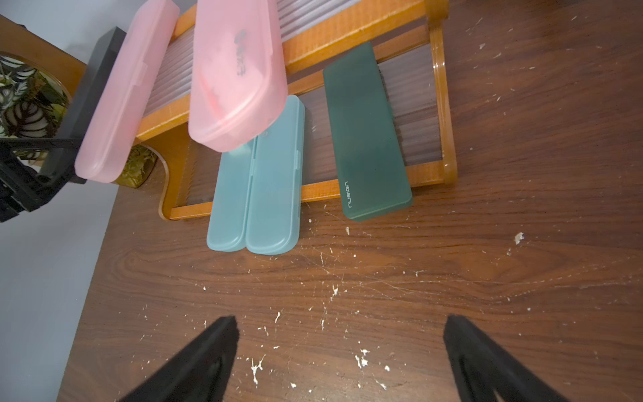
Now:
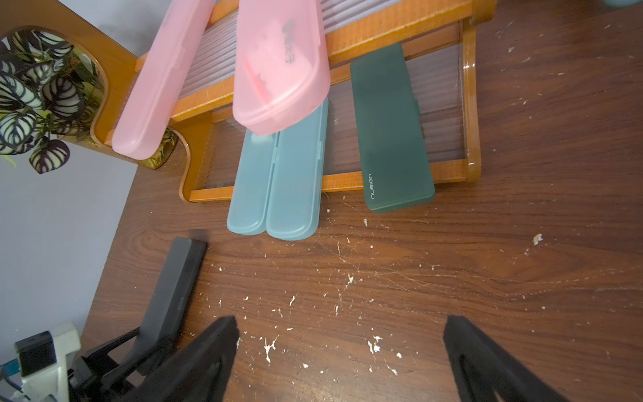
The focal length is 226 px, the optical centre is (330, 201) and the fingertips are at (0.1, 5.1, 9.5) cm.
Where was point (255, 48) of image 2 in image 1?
[209, 62]
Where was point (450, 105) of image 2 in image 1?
[426, 105]
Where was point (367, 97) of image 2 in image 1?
[340, 103]
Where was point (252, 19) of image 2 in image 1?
[207, 31]
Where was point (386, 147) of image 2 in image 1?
[361, 153]
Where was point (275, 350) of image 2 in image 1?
[262, 370]
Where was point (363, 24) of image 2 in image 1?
[319, 30]
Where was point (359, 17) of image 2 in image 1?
[316, 23]
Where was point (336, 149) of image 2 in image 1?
[315, 157]
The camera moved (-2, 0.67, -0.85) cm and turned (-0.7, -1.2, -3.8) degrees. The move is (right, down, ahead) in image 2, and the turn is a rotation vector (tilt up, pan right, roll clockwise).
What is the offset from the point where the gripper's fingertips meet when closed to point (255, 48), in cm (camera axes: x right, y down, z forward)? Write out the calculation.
Same point in image 1: (209, 62)
Lens distortion: small
Without the rotation = (209, 62) rotated by (0.7, 1.2, 3.8) degrees = (224, 52)
Disparity in x = 224 - 255 = -31 px
Pixels from centre = 224 - 330 = -106 px
Depth = (focal length × move right - pixels from centre × move ahead) / disparity = (226 × (-2) - (-106) × (-0.85)) / (-31) = (-452 - 90.1) / (-31) = -542.1 / (-31) = 17.5 cm
Right of the camera ≈ -5.9 cm
Down from the camera ≈ -11.1 cm
Offset = (right, down, depth) - fingertips = (-5.9, -11.1, 17.5) - (0.1, 5.1, 9.5) = (-6.0, -16.2, 8.0) cm
Between the fingers? no
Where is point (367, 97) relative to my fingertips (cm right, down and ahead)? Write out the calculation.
Same point in image 1: (340, 103)
Lens distortion: small
Without the rotation = (340, 103) rotated by (0.7, 1.2, 3.8) degrees = (351, 101)
Disparity in x = 351 - 367 = -16 px
Pixels from centre = 351 - 330 = 21 px
Depth = (focal length × move right - pixels from centre × move ahead) / disparity = (226 × (-2) - 21 × (-0.85)) / (-16) = (-452 - (-17.85)) / (-16) = -434.15 / (-16) = 27.1 cm
Right of the camera ≈ 4.4 cm
Down from the camera ≈ -11.7 cm
Offset = (right, down, depth) - fingertips = (4.4, -11.7, 27.1) - (0.1, 5.1, 9.5) = (4.3, -16.8, 17.6) cm
Between the fingers? no
